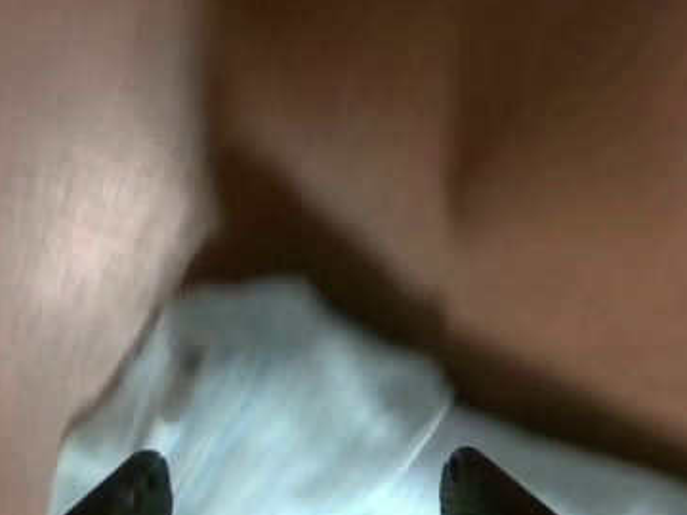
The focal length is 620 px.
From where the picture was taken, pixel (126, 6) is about 10.1 cm away.
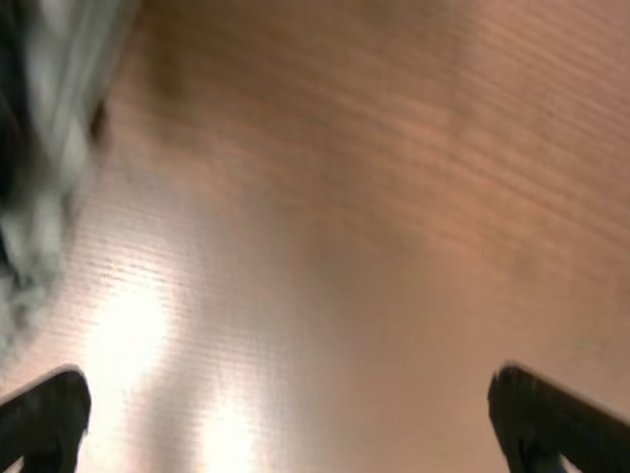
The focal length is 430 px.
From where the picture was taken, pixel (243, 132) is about 19.9 cm away.
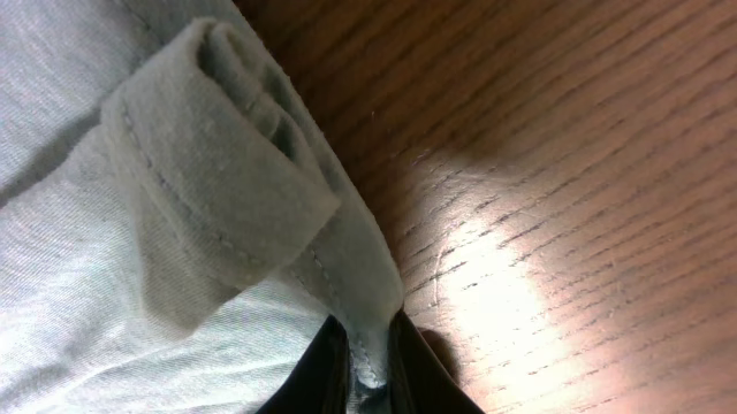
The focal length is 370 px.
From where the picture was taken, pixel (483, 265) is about 8.5 cm away.
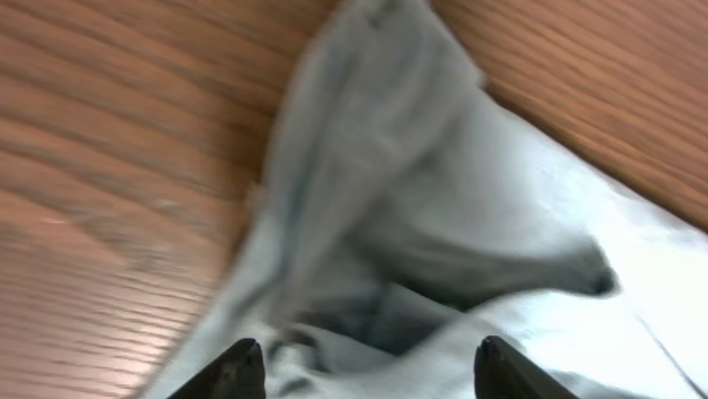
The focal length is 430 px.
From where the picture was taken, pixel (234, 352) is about 8.4 cm away.
